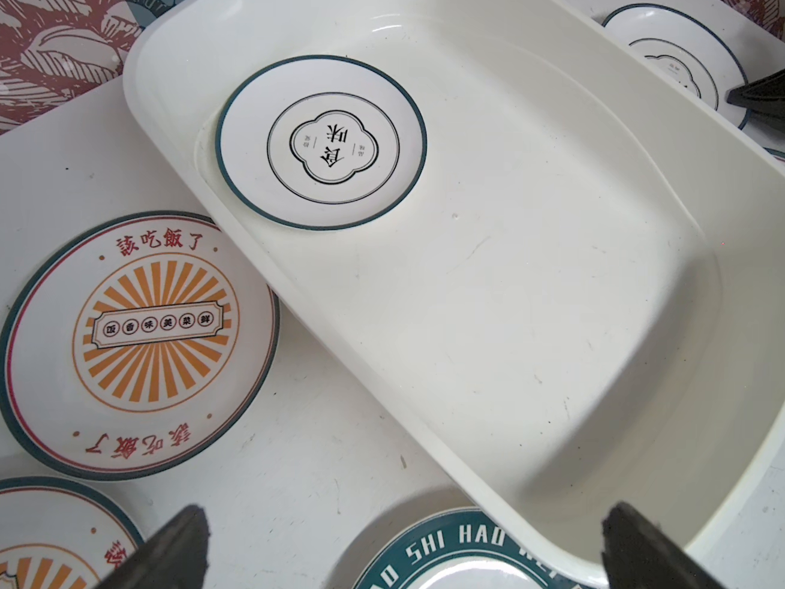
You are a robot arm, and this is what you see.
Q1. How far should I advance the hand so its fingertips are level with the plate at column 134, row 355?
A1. Estimated 17.8cm.

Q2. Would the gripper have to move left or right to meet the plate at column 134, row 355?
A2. Left, as far as I can tell.

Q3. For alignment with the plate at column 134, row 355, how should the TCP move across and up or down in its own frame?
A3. Shift 18.8cm to the left and 7.9cm down.

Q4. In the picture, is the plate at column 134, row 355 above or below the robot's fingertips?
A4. The plate at column 134, row 355 appears above the robot's fingertips in the picture.

